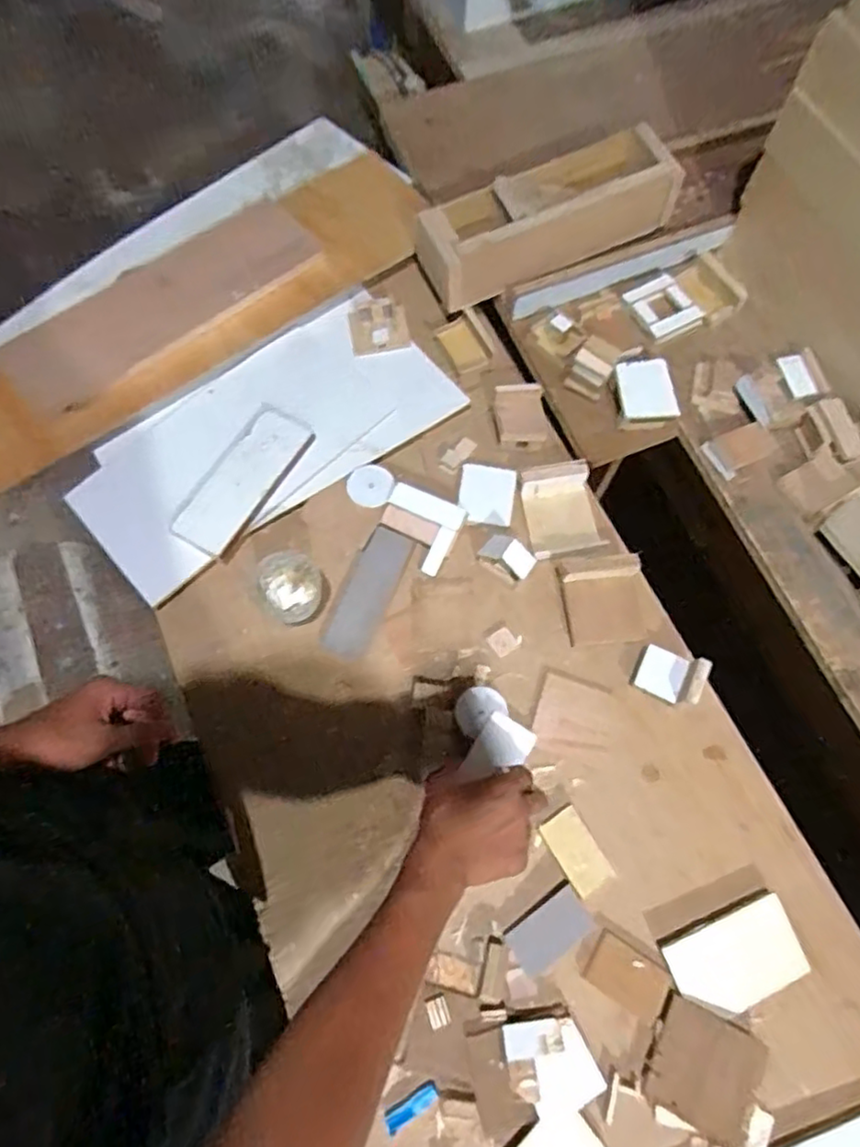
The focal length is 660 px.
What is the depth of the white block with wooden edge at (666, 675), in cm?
68.3
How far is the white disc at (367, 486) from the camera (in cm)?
77.2
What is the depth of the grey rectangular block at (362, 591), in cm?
75.1
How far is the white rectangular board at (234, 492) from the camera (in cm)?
75.3
